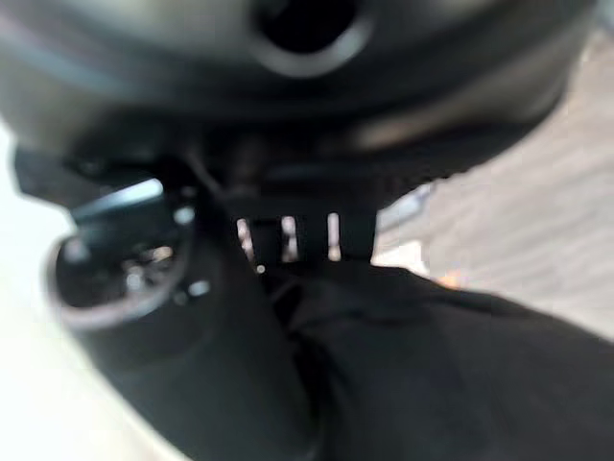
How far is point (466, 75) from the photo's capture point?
0.046 meters

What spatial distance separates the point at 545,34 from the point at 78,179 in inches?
3.26

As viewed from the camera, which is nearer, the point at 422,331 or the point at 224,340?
the point at 224,340

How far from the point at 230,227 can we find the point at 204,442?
0.057 metres

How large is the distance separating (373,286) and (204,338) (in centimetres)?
6.4

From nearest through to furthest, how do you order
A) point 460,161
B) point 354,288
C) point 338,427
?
point 460,161, point 338,427, point 354,288

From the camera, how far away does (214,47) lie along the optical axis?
4.1 cm

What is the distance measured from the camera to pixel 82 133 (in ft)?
0.160

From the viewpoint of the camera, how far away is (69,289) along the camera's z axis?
0.062 m

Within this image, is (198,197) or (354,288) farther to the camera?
(354,288)

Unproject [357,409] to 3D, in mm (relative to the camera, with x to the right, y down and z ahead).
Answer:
(14, 46, 79)

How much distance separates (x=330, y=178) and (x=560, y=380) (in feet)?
0.271

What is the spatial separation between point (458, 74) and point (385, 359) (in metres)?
0.072

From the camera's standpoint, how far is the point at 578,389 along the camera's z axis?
0.075 meters

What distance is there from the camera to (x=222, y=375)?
0.067m

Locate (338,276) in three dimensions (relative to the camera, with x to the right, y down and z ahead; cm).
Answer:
(1.3, 1.4, 11.4)

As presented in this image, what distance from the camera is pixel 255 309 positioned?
0.072 m

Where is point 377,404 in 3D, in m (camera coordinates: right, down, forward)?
(0.019, 0.044, 0.077)

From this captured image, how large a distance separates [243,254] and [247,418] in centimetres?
4.2

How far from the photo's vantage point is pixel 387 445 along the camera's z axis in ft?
0.241

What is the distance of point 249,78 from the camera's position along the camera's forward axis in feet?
0.145

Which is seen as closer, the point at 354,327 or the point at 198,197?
the point at 198,197

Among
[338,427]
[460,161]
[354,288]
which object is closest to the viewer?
[460,161]
